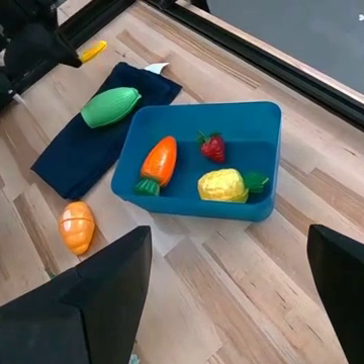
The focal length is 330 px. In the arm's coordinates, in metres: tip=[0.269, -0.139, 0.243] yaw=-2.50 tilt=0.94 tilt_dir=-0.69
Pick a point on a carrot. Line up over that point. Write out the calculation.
Carrot: at (159, 163)
Where the gripper would land: (294, 330)
Offset right in the picture ≈ -0.136 m
Offset up in the picture ≈ 0.191 m
Picture right, in the arm's axes = (cos(yaw), sin(yaw)) = (cos(-2.50), sin(-2.50)) = (-0.801, -0.598)
Picture up, in the arm's axes = (-sin(yaw), cos(yaw)) = (0.598, -0.801)
Move = offset right · picture right + offset up · picture up = -0.136 · (-0.801, -0.598) + 0.191 · (0.598, -0.801) = (0.223, -0.072) m
Target = tip + move = (0.269, -0.139) + (0.223, -0.072) = (0.492, -0.211) m
Length of the move = √(0.223² + (-0.072)²) = 0.234 m
Lined up before moving (within 0.02 m)? 0.234 ≥ 0.02, so no
